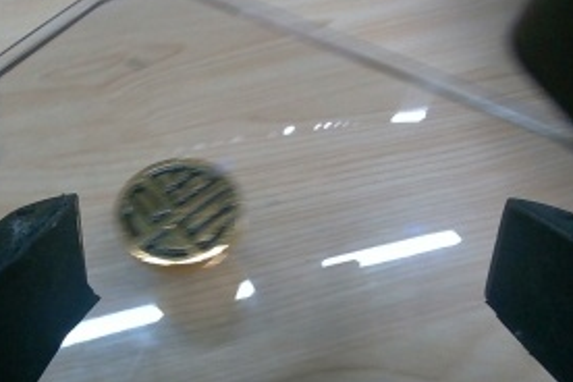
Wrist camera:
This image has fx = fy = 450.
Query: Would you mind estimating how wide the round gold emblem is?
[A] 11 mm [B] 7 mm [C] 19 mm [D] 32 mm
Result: [D]
